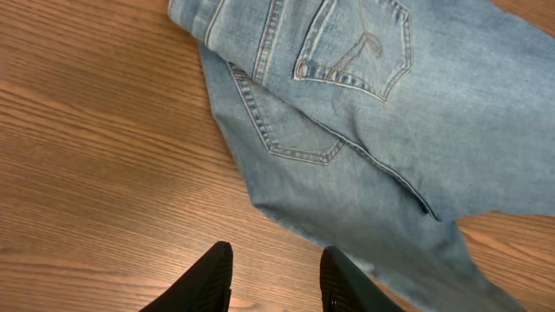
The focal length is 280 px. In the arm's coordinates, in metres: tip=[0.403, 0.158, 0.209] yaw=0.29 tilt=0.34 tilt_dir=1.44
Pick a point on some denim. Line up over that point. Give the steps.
Denim: pixel (382, 96)
Where the gripper would land: (249, 157)
Offset right in the image ~ 0.149 m
Offset up in the image ~ 0.069 m
Image right, in the arm's axes = (cos(yaw), sin(yaw)) = (cos(0.29), sin(0.29)) = (0.958, 0.286)
Image up, in the arm's axes = (-sin(yaw), cos(yaw)) = (-0.286, 0.958)
Move = offset right * image right + offset up * image up = 0.149 * (0.958, 0.286) + 0.069 * (-0.286, 0.958) = (0.123, 0.109) m
Target = tip + move = (0.403, 0.158) + (0.123, 0.109) = (0.526, 0.267) m
Distance to move = sqrt(0.123**2 + 0.109**2) = 0.164 m
Already lined up (within 0.02 m)? 0.164 >= 0.02, so no
